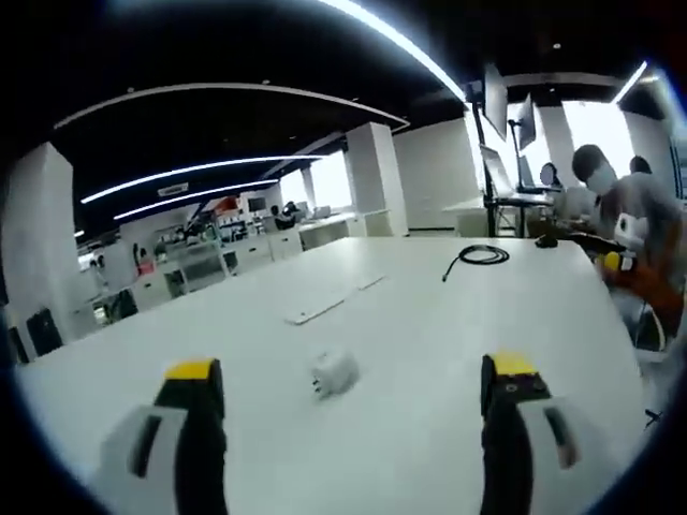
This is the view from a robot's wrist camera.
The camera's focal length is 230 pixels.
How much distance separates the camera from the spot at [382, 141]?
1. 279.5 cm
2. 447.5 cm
2.
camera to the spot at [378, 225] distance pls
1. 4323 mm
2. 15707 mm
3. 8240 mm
1.
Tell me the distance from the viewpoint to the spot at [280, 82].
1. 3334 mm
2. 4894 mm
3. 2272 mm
3.
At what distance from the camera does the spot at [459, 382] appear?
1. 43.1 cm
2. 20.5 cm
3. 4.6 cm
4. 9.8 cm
2.
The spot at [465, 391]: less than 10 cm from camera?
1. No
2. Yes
1.
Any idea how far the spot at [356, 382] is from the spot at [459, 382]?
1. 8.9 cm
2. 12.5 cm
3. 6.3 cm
2.
